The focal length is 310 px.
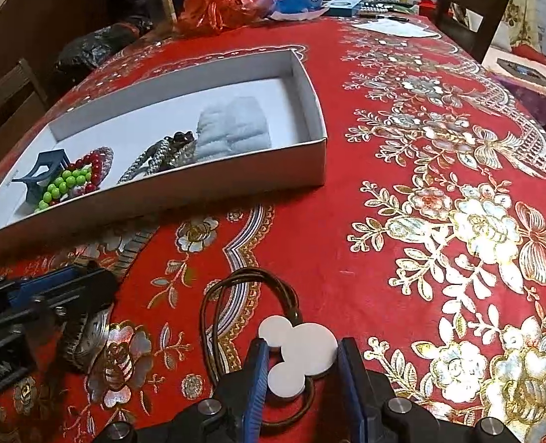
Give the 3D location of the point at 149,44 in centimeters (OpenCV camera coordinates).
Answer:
(-34.4, -50.4, 70.1)

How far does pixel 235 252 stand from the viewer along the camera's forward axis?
6.58 inches

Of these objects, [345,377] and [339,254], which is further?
[339,254]

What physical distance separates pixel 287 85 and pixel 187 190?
0.623 ft

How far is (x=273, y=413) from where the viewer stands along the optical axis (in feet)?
0.353

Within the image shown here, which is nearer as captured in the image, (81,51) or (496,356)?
(496,356)

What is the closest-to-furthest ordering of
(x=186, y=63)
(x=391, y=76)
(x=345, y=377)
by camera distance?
(x=345, y=377), (x=391, y=76), (x=186, y=63)

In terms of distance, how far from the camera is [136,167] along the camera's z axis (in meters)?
0.228

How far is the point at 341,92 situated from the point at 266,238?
19.9cm

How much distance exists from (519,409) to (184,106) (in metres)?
0.373

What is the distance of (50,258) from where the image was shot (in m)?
0.193

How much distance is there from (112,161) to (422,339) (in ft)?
0.940

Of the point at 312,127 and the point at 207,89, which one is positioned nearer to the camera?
the point at 312,127

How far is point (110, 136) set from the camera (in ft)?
0.995

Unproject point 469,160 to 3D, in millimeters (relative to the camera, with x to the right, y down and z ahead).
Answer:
(148, -53, 199)

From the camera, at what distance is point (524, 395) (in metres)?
0.087

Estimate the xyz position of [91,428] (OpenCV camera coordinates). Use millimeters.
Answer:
(-94, 97, 107)

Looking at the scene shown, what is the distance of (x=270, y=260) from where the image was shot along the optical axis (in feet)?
0.525

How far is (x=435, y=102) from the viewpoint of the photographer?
0.870 feet

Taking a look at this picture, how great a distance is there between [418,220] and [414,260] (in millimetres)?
30

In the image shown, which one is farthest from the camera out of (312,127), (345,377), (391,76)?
(391,76)

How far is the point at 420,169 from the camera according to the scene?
0.639 feet

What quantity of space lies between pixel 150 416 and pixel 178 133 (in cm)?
21.1
